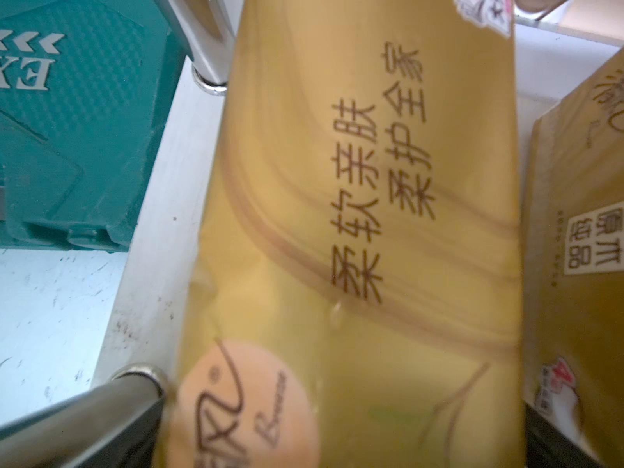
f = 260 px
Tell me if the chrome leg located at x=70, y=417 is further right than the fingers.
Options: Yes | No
No
